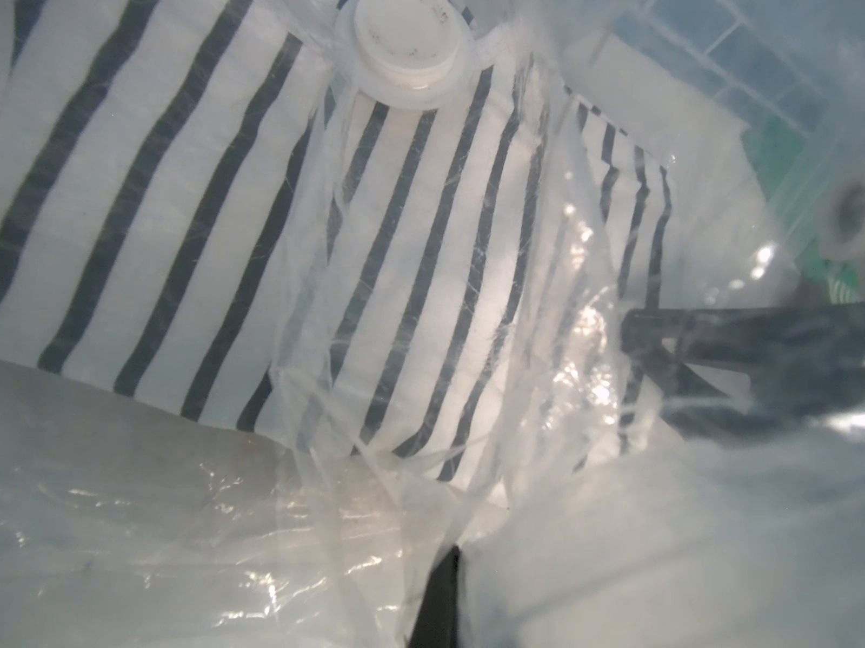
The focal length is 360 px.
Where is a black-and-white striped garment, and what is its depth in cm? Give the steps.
Pixel: (123, 203)
Opposite edges: (202, 422), (292, 34)
Size in pixels = sqrt((292 - 202)^2 + (422 - 34)^2) = 398 px
Real size: about 16.1 cm
Depth = focal length * real size / size in pixels = 360 * 16.1 / 398 = 14.6 cm
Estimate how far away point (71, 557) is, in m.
0.12
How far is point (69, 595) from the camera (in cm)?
12.0
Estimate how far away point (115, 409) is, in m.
0.13
